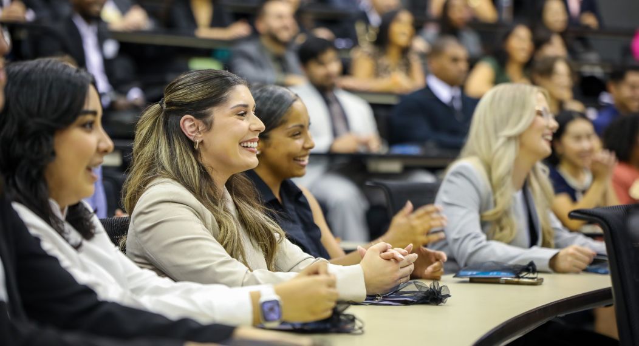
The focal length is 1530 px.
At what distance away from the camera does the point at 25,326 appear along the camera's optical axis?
7.87 ft

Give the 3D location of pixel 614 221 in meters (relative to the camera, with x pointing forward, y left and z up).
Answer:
(4.09, -0.79, -0.13)

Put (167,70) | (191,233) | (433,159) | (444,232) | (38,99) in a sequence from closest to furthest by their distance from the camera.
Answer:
1. (38,99)
2. (191,233)
3. (444,232)
4. (433,159)
5. (167,70)

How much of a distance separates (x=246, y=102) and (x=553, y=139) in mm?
4235

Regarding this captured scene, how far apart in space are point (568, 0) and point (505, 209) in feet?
36.6

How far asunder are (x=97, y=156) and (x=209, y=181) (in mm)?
1069

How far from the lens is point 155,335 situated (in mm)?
2679

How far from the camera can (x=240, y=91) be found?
4103mm

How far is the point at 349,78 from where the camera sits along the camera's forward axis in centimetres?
1219

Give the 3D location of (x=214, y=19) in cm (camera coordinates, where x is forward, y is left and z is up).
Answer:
(1324, 91, 133)

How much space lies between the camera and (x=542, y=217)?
6197 mm

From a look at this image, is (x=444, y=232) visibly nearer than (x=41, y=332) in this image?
No

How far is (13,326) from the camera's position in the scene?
2.36m

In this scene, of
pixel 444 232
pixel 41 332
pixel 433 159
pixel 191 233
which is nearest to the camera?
pixel 41 332

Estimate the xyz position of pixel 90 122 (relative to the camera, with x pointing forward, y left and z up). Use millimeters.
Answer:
(2936, 439, 96)

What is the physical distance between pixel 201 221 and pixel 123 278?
0.66m

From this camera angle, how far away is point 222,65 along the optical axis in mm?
11846

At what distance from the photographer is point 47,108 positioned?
9.18ft

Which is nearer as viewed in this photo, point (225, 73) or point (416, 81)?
point (225, 73)

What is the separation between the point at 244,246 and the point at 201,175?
0.24 meters

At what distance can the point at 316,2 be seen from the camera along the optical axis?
15894 millimetres

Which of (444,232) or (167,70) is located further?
(167,70)

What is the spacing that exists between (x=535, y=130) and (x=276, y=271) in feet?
6.63
